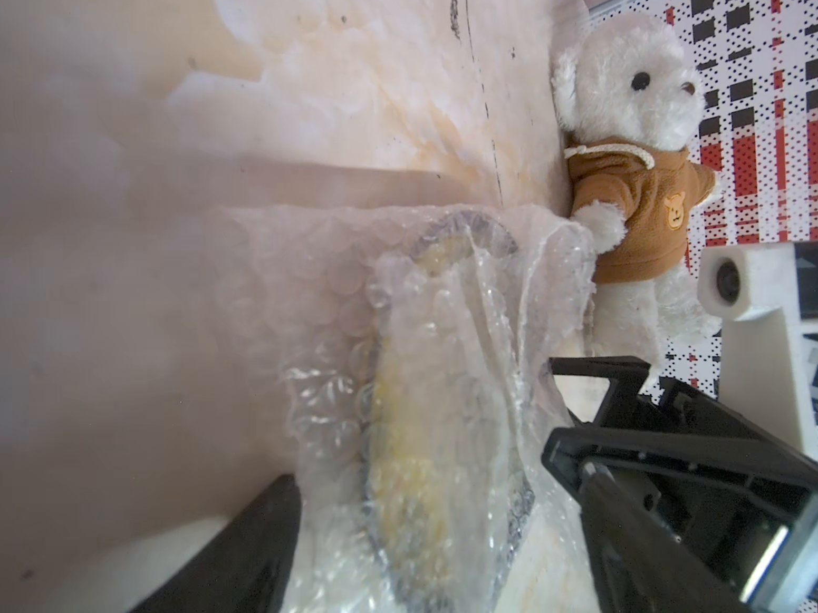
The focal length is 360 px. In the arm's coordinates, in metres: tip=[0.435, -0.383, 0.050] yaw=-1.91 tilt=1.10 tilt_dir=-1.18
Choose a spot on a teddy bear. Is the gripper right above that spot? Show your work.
Teddy bear: pixel (629, 102)
Going straight down, the gripper lands at: (365, 475)
Gap right in the picture: about 0.229 m
Gap up in the picture: about 0.232 m
Picture right, in the arm's axes = (cos(yaw), sin(yaw)) = (cos(-1.91), sin(-1.91)) = (-0.333, -0.943)
Picture up, in the arm's axes = (-sin(yaw), cos(yaw)) = (0.943, -0.333)
Move = gap right * picture right + gap up * picture up = 0.229 * (-0.333, -0.943) + 0.232 * (0.943, -0.333) = (0.143, -0.293) m
New position = tip + move = (0.435, -0.383) + (0.143, -0.293) = (0.578, -0.676) m
Length of the move = sqrt(0.143^2 + (-0.293)^2) = 0.326 m
Lined up (within 0.02 m)? 0.326 >= 0.02, so no
